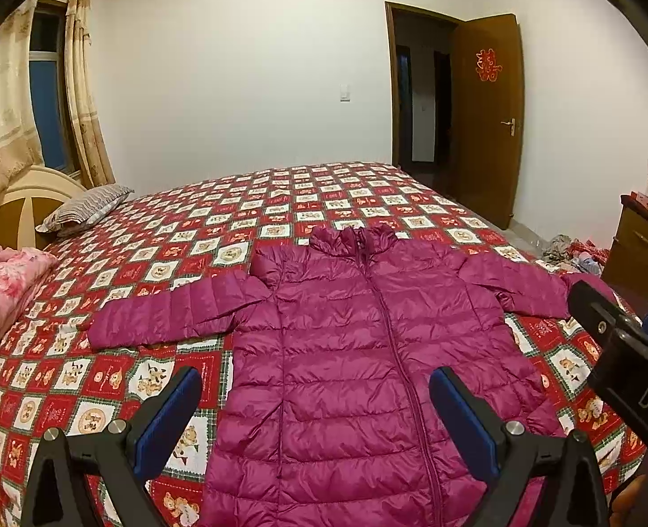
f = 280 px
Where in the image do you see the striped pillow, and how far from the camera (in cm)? (85, 208), 100.7 centimeters
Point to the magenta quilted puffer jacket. (348, 365)
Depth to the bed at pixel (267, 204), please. ~92.6 centimeters
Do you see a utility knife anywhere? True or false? false
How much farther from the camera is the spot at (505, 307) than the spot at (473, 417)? ~32.5 centimeters
